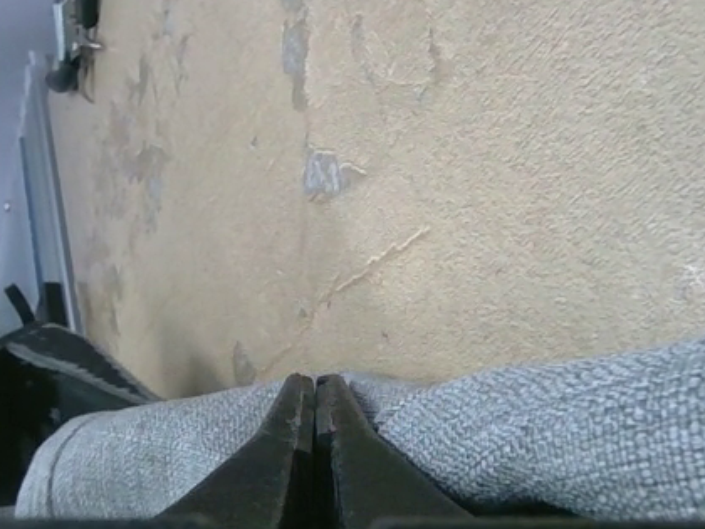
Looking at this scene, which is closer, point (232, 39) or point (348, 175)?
point (348, 175)

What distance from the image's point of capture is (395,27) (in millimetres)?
153

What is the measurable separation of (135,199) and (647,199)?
0.840 feet

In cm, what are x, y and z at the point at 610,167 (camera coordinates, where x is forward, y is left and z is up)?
(10.7, -3.7, 1.4)

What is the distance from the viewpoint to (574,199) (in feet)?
0.37

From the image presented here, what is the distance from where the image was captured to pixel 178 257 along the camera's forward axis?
26.7 cm

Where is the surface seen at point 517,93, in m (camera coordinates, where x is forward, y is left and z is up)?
(0.123, -0.027, 0.028)

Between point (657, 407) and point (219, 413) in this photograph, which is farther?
point (219, 413)

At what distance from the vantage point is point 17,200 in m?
0.62

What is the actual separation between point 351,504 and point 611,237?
0.06m

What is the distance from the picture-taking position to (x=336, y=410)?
11.6cm

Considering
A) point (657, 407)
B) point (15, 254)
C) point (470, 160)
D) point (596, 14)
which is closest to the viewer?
point (657, 407)

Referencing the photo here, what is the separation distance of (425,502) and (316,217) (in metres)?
0.11

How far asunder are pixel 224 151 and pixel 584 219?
14.5cm

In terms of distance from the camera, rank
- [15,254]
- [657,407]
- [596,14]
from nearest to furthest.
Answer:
[657,407] < [596,14] < [15,254]

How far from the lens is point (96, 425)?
16.8 cm

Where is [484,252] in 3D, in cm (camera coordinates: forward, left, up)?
(12.8, -2.3, 0.2)

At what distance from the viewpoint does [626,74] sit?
105mm

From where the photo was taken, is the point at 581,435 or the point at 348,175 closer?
the point at 581,435

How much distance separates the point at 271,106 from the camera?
20.3cm

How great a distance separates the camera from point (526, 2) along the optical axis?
122mm

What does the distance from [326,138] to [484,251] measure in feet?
0.21

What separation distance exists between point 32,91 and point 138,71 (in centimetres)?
28.1
